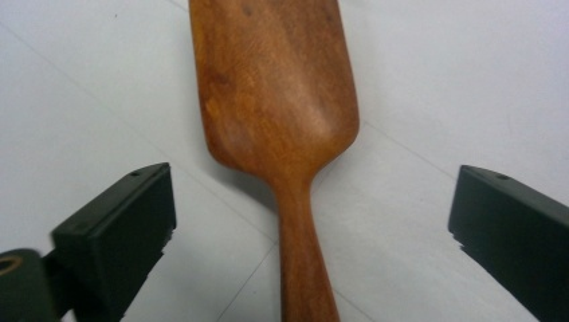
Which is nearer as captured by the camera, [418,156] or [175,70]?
[418,156]

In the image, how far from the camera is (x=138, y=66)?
0.206m

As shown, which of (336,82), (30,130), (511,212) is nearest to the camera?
(511,212)

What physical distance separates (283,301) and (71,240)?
10.6 centimetres

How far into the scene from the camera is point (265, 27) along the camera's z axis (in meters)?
0.152

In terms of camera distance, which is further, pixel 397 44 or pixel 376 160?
pixel 397 44

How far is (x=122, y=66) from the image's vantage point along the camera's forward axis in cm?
20.7

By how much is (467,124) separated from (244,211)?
148 mm

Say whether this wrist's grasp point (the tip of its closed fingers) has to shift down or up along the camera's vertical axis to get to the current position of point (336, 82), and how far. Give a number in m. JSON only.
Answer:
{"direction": "up", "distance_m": 0.046}

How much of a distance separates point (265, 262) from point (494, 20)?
22.5cm

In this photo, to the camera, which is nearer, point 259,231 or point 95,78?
point 259,231

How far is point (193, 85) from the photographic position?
200 millimetres

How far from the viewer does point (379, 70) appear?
196mm

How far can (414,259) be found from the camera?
0.528 ft

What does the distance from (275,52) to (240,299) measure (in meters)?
0.133

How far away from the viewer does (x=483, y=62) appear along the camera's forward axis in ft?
0.635

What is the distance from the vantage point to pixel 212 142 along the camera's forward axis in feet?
0.489

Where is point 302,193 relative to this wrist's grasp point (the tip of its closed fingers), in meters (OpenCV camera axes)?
(0.000, 0.010, 0.029)

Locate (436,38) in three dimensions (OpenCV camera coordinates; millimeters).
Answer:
(106, -85, 201)

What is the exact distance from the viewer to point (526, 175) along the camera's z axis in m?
0.171

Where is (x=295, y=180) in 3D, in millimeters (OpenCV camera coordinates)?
(6, 10, 140)

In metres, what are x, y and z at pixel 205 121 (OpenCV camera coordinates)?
(-0.041, -0.020, 0.152)

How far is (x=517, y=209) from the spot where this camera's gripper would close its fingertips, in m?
0.064

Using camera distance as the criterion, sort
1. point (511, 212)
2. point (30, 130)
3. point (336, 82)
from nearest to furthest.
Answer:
point (511, 212)
point (336, 82)
point (30, 130)

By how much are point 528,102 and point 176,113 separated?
0.227 metres

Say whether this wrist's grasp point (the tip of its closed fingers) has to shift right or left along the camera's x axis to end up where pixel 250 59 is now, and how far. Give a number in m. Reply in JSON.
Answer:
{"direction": "left", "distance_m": 0.026}

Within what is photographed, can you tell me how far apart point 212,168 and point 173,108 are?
0.169 feet
